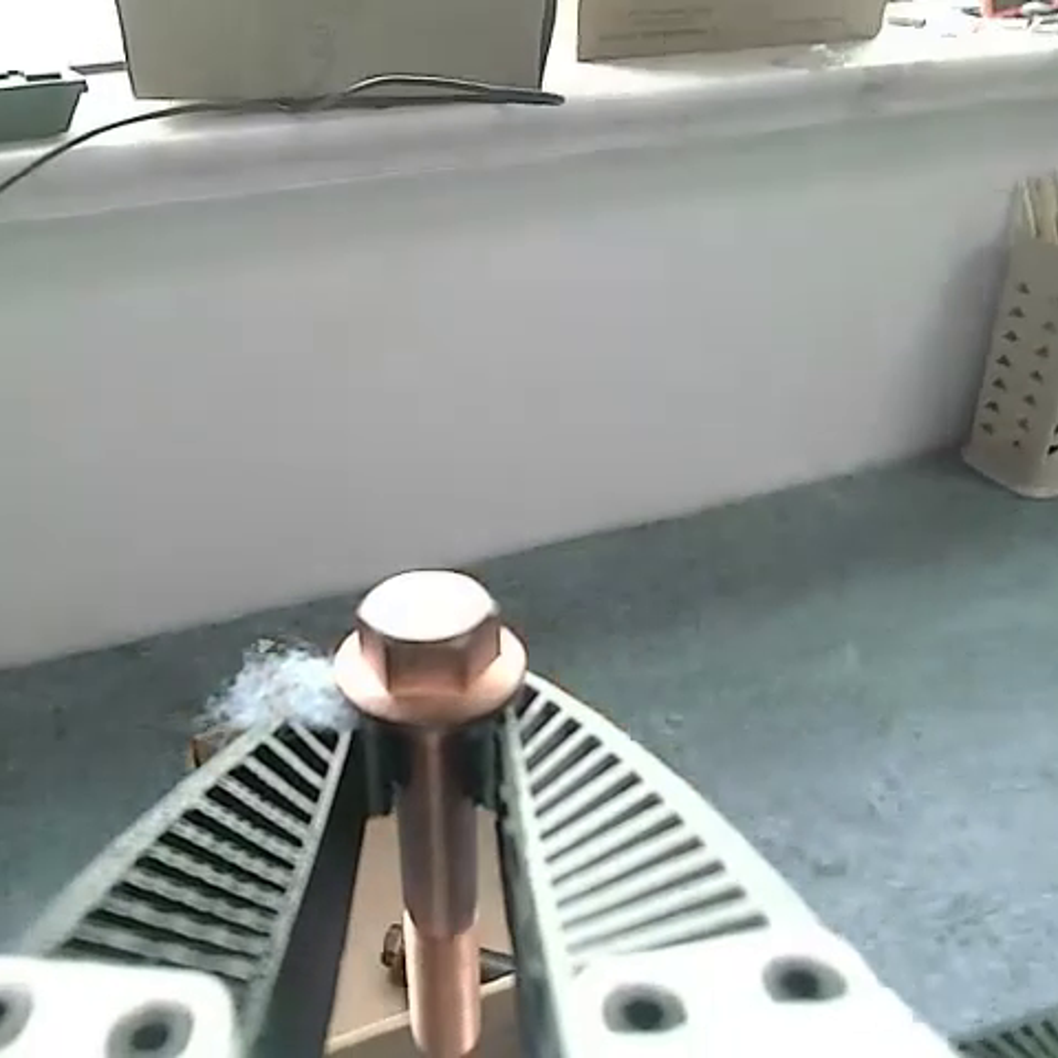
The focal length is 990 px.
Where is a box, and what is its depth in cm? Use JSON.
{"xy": [192, 49], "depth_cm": 42.4}
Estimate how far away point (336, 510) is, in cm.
56.3
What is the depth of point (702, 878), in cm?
9.0
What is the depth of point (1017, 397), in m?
0.641
